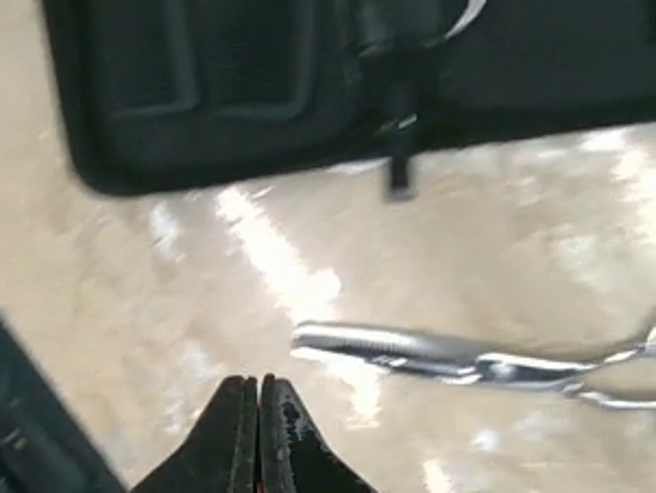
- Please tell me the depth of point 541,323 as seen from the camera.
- 11.4in
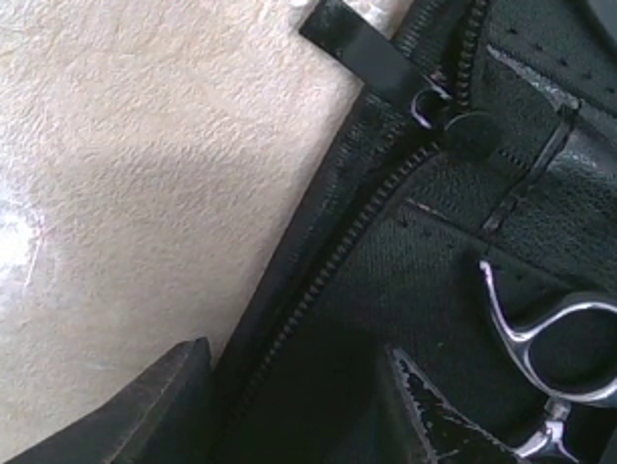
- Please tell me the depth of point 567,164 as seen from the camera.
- 5.5in
